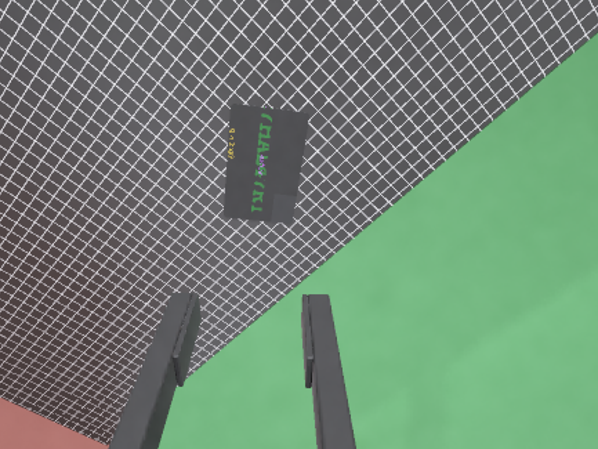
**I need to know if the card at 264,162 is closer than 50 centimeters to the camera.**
Yes.

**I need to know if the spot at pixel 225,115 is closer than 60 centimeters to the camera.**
Yes.

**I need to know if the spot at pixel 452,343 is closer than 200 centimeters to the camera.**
Yes.

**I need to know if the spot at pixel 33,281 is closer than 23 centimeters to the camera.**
No.

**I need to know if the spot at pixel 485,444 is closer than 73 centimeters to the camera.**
No.

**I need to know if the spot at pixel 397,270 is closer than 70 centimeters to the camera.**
No.

